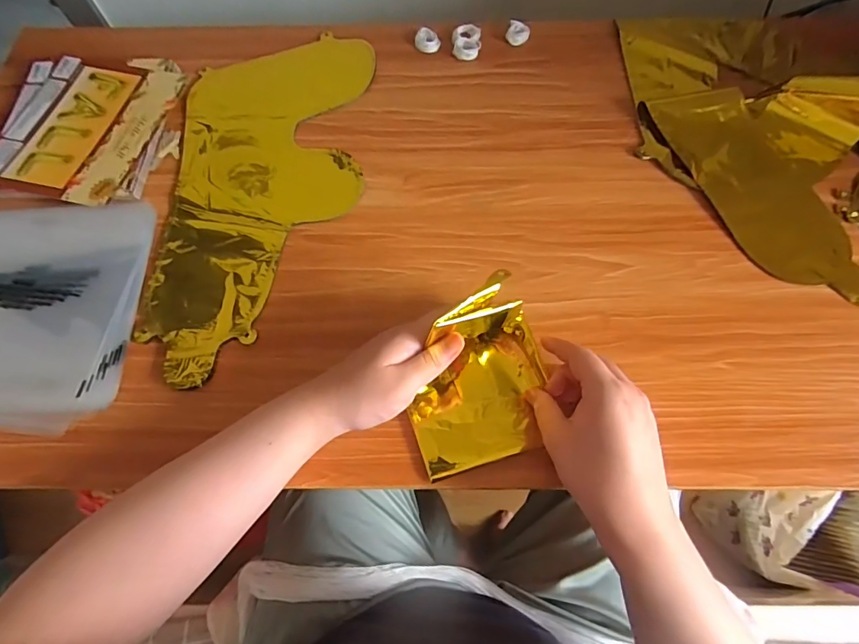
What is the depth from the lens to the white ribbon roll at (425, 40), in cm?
54.8
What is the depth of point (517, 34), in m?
0.544
